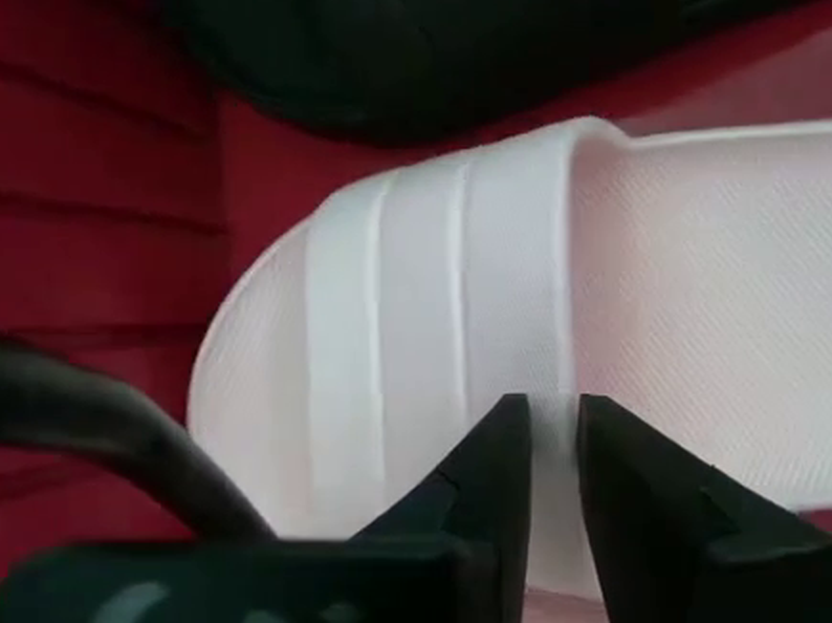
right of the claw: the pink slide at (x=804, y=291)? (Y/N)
Y
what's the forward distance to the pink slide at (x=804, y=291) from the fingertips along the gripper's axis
1.2 inches
